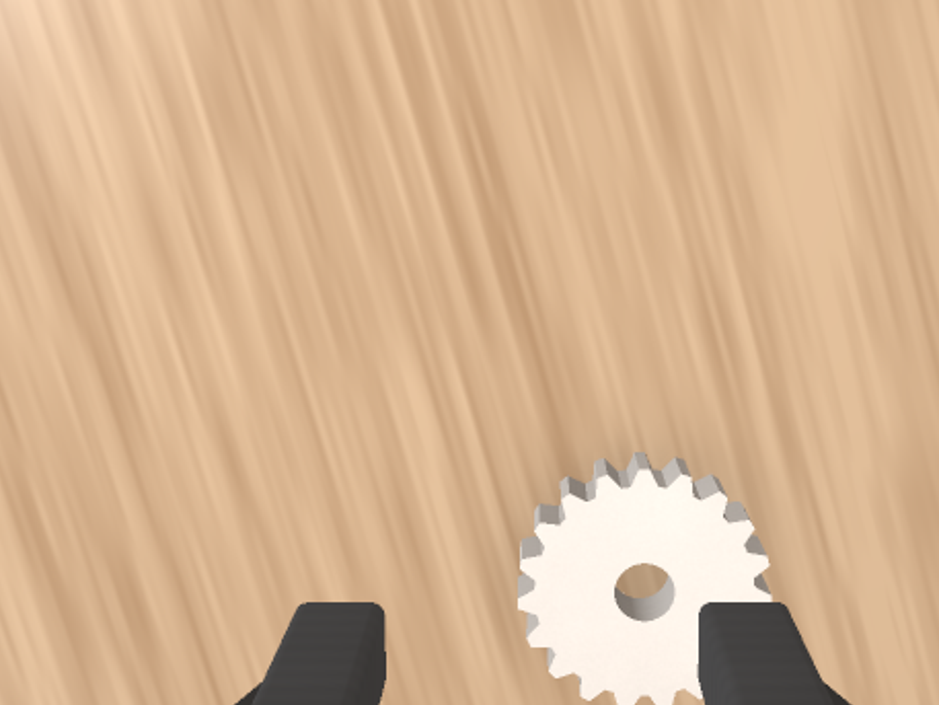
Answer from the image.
The approach-axis offset between the TCP and the gear is 4in.
The spot at pixel (224, 634) is located 6in from the end effector's fingertips.
The TCP reaches the spot at pixel (237, 329) after a tool-frame translation of 3in left, 0in up and 5in forward.
The spot at pixel (711, 504) lies to the gripper's right.
The side of the gripper that the gear is on is the right.
The distance between the lens and the spot at pixel (711, 504) is 10in.
